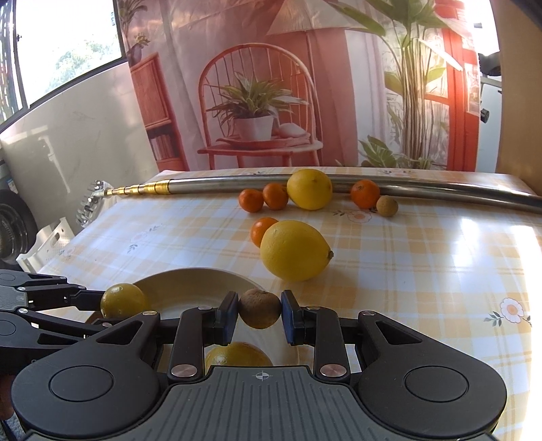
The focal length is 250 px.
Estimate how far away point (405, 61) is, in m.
0.465
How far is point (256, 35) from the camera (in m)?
0.579
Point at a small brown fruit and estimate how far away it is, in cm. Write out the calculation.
Position in the image: (260, 308)
Edge pixels: (252, 328), (265, 290)
Apparent size = sqrt((265 - 252)**2 + (328 - 290)**2) = 40 px
True size ~ 2.1 cm
Distance from the camera = focal length * true size / apparent size = 250 * 2.1 / 40 = 13.1 cm
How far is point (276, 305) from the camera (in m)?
0.128
